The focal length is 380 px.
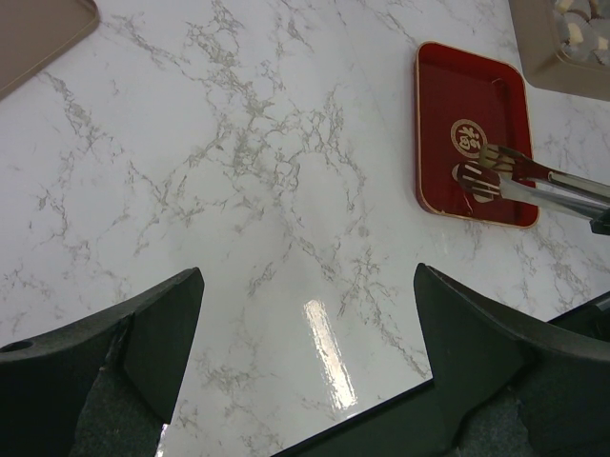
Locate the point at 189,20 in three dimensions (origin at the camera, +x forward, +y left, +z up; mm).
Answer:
(417, 137, 236)

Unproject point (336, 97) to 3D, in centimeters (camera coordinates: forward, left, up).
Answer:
(44.3, -3.1, 15.7)

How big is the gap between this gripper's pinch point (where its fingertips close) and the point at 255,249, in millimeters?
227

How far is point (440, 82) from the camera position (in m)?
0.494

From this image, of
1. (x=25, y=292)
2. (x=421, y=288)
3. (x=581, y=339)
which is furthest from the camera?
(x=25, y=292)

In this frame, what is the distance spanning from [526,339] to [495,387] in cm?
1.7

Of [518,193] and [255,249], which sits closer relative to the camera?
[255,249]

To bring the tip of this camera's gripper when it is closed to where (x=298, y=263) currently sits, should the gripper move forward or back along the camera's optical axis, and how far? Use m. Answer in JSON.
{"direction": "forward", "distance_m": 0.230}

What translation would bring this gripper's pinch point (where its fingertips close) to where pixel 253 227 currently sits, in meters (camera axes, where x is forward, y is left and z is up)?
(0.226, 0.056, 0.021)

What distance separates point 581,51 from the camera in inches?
22.03

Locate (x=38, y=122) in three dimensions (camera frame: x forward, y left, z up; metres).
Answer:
(0.346, 0.255, 0.101)

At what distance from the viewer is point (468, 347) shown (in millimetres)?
98

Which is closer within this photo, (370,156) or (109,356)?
(109,356)

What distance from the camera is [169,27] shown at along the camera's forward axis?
1.339ft

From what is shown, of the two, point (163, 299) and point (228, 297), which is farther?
point (228, 297)

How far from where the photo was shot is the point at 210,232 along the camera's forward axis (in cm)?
36.3

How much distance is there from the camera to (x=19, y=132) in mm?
339

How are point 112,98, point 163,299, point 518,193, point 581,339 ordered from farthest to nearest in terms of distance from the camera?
point 518,193 > point 112,98 > point 163,299 > point 581,339

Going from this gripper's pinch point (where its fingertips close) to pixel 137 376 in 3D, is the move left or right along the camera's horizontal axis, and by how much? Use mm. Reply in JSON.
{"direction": "left", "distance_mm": 42}

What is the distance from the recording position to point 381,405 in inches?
14.35

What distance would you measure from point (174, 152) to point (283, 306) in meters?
0.188

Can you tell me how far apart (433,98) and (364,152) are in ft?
0.444

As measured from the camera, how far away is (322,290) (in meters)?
0.378

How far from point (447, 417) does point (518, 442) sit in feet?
0.130

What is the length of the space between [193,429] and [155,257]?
15.4cm

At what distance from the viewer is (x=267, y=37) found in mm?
439

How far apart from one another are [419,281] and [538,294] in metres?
0.391
